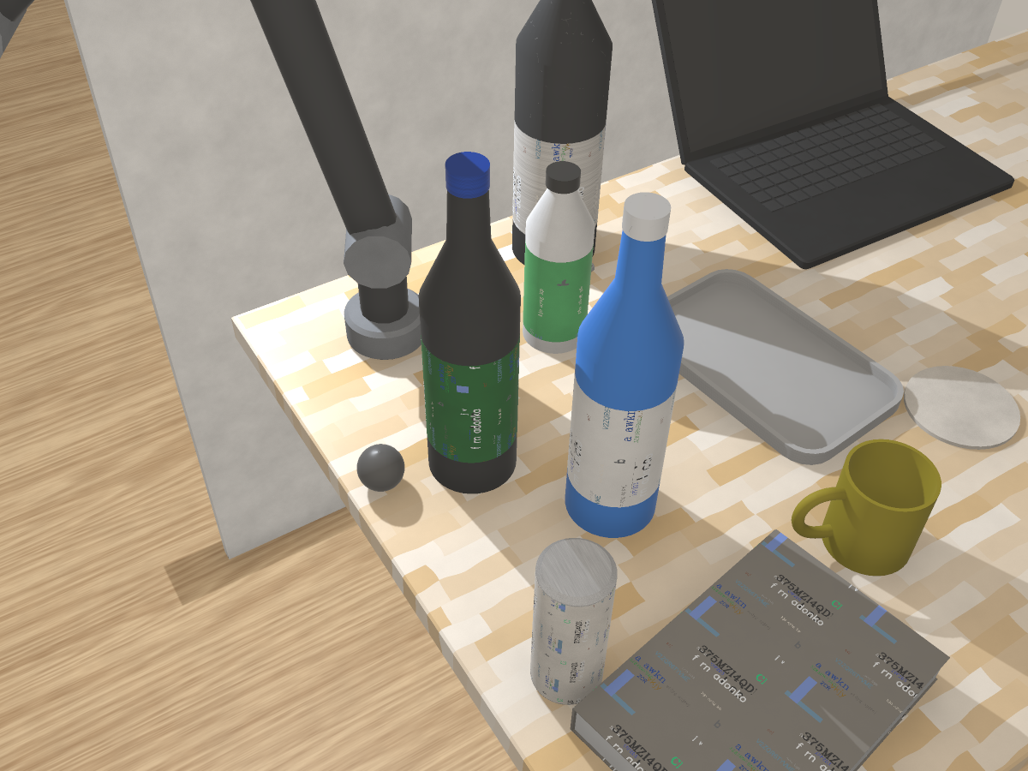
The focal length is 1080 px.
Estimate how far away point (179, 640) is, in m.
1.724
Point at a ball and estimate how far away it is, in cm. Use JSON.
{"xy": [380, 468], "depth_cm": 88.1}
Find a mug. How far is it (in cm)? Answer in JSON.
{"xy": [867, 522], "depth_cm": 81.8}
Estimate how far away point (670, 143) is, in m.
1.788
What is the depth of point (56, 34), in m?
3.111
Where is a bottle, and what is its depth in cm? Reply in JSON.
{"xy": [558, 262], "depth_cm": 95.2}
